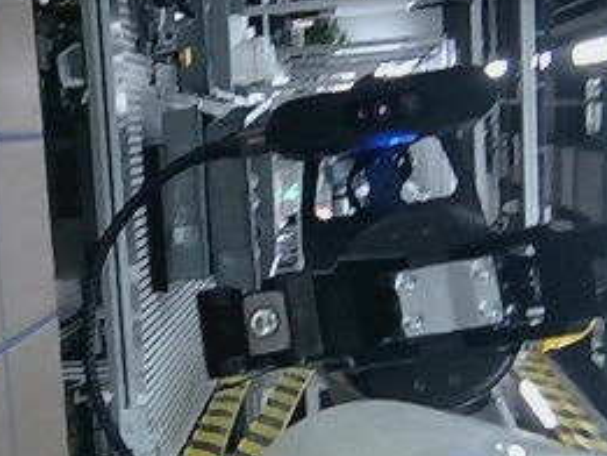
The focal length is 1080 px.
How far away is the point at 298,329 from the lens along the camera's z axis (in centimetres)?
34.5

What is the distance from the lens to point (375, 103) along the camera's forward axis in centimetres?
38.8

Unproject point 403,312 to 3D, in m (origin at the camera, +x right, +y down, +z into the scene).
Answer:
(0.031, 0.027, 0.344)

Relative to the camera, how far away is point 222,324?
0.356 meters

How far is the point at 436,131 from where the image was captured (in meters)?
0.393

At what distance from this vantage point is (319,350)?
0.341m

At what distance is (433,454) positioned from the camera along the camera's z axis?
163 millimetres

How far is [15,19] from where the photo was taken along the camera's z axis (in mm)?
1439

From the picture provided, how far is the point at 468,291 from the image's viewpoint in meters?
0.353

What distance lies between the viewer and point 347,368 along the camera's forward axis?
333 mm
